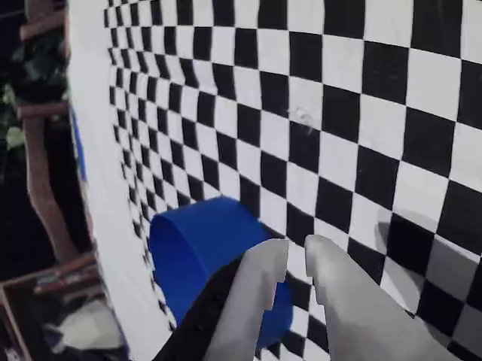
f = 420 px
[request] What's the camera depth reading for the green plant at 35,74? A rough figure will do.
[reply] Roughly 84 cm
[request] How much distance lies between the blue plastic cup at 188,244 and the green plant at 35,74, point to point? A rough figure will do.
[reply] Roughly 83 cm
